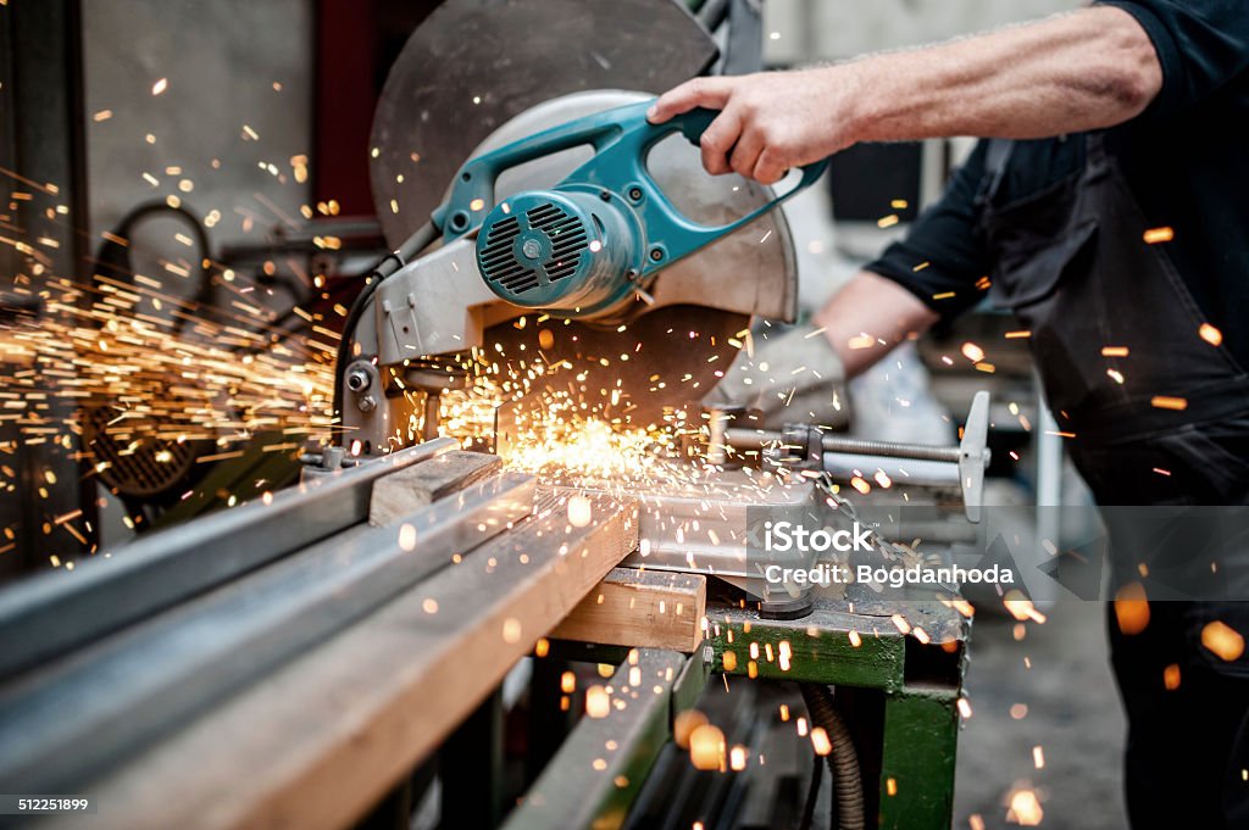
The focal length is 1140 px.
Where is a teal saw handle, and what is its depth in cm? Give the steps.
Pixel: (606, 174)
Edges: (456, 174), (812, 183)
Apparent span = √((812 - 456)² + (183 - 174)²) = 356 px
Real span ≈ 32.4 cm
Distance from the camera = focal length · real span / apparent span = 1140 · 32.4 / 356 = 103.8 cm
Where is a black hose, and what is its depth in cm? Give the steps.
Pixel: (366, 296)
Edges: (333, 416), (428, 221)
Apparent span = √((428 - 333)² + (416 - 221)²) = 217 px
Real span ≈ 20.6 cm
Distance from the camera = focal length · real span / apparent span = 1140 · 20.6 / 217 = 108.2 cm
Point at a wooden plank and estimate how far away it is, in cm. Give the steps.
Pixel: (640, 611)
Edges: (556, 625), (706, 605)
Apparent span = √((706 - 556)² + (625 - 605)²) = 151 px
Real span ≈ 11.9 cm
Distance from the camera = focal length · real span / apparent span = 1140 · 11.9 / 151 = 89.8 cm
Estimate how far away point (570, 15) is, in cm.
118.8
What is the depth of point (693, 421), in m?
1.153
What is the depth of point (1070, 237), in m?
1.316
